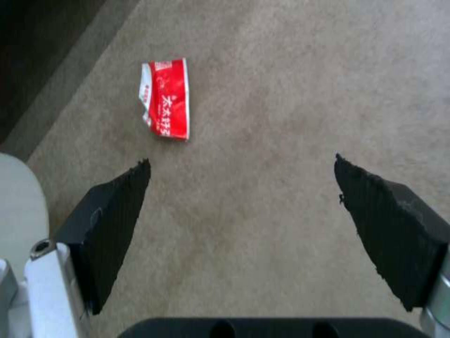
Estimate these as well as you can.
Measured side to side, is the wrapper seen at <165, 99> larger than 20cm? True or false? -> false
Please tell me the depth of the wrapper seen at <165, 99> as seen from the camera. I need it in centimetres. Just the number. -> 48.9
